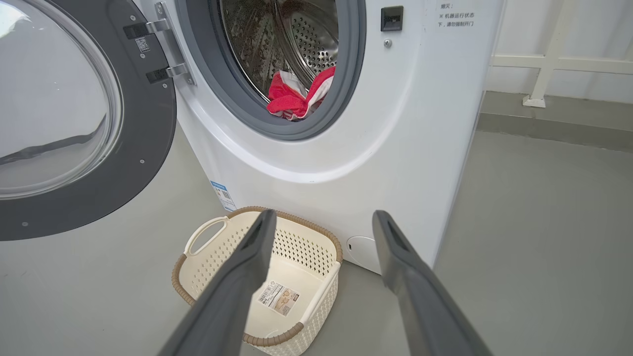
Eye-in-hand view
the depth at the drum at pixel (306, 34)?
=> It's roughly 0.648 m from the lens.
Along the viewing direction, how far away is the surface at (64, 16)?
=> It's about 0.331 m away.
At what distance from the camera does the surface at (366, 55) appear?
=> Around 0.285 m.
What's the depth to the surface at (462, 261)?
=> It's 0.523 m away.
